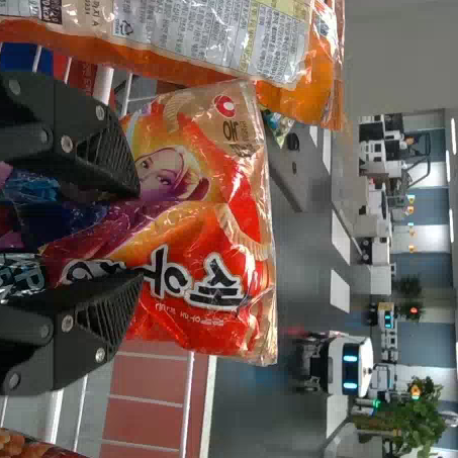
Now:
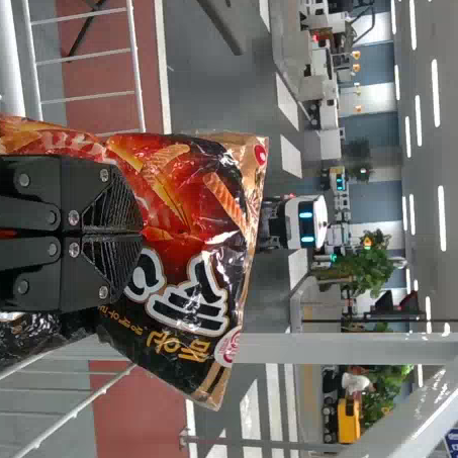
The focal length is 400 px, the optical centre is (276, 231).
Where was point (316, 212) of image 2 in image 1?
[362, 357]
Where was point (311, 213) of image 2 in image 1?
[356, 358]
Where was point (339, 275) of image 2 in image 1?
[381, 426]
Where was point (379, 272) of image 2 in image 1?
[428, 429]
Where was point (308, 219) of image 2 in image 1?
[353, 364]
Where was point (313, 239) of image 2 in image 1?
[356, 386]
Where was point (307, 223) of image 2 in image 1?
[351, 368]
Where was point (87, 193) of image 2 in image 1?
moved
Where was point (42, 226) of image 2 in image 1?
on the gripper
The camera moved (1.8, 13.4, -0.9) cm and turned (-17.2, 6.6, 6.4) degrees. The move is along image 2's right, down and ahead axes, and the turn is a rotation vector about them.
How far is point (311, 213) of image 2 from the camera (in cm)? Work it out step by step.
In image 1: (356, 358)
Lens distortion: small
With the camera's turn undone = (356, 358) rotated by (17.2, -6.6, -6.4) degrees = (313, 226)
Parallax in y = 226 - 213 = 13 px
Pixels from centre = 226 - 231 = -5 px
Depth = (focal length * move down - pixels from centre * move ahead) / parallax = (400 * 13.4 - (-5) * (-0.9)) / 13 = (5360 - 4.5) / 13 = 5355.5 / 13 = 412.0 cm
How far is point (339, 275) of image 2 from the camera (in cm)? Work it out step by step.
In image 1: (381, 426)
Lens distortion: small
With the camera's turn undone = (381, 426) rotated by (17.2, -6.6, -6.4) degrees = (338, 281)
Parallax in y = 281 - 275 = 6 px, too small to triangulate
Estimated depth: about 665.3 cm
